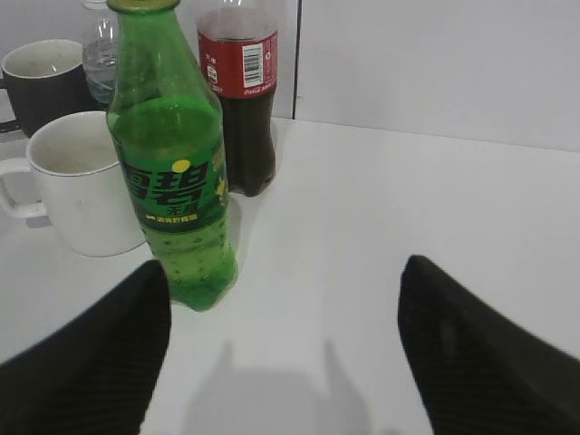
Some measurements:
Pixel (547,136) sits 48cm from the camera.
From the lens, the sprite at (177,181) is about 24cm away.
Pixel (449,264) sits 37cm from the camera.
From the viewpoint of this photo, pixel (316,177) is 44cm away.
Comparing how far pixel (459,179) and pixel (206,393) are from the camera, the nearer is pixel (206,393).
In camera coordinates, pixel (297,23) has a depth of 44cm.
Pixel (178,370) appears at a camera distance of 29cm.
